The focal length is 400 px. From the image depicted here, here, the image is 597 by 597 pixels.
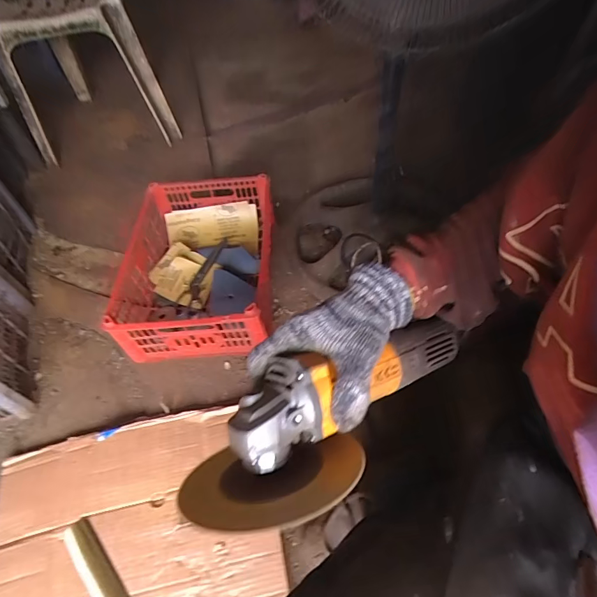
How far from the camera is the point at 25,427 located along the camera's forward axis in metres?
0.786

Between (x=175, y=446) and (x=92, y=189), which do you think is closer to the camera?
(x=175, y=446)

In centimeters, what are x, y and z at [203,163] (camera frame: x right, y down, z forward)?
(-32.2, -45.8, 134.6)

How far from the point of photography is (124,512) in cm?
67.1

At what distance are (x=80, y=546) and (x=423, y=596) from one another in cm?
27.0

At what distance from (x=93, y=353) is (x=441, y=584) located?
0.799 meters

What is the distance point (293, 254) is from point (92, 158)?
0.758 metres

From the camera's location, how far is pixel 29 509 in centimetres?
68.2

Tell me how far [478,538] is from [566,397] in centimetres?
16.9

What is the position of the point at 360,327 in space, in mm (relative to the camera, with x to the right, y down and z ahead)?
(53, 25, 339)

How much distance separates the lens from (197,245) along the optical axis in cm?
102.7

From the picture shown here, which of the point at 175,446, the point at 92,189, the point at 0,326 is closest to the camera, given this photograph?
the point at 175,446

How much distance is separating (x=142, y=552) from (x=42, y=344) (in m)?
0.510

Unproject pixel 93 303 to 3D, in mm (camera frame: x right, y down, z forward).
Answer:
(-489, 11, 944)

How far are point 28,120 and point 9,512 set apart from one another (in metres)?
1.015

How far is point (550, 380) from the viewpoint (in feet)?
0.908

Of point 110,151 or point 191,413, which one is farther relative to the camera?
point 110,151

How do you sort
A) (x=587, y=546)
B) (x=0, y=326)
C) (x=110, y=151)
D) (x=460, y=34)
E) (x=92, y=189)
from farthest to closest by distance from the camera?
(x=110, y=151) → (x=92, y=189) → (x=0, y=326) → (x=460, y=34) → (x=587, y=546)

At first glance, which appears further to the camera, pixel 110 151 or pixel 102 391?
pixel 110 151

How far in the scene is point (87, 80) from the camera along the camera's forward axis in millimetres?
1331

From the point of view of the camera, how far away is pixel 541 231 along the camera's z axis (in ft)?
1.051

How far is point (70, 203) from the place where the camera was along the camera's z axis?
1.033 meters

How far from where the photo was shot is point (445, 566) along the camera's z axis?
13.46 inches
